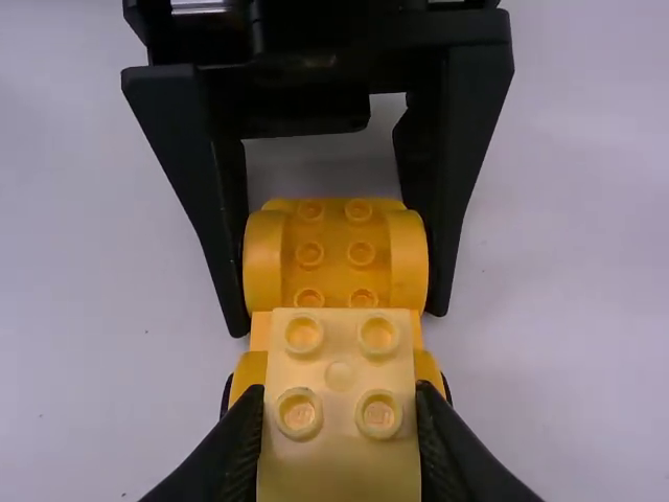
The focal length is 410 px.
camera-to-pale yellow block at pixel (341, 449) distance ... 8.4 cm
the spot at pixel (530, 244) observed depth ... 15.7 cm
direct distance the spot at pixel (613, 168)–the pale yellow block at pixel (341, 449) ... 16.7 cm
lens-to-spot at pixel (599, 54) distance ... 20.6 cm
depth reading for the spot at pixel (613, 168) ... 17.4 cm
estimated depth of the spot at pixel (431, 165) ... 12.3 cm
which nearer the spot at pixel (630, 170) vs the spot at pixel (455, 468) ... the spot at pixel (455, 468)
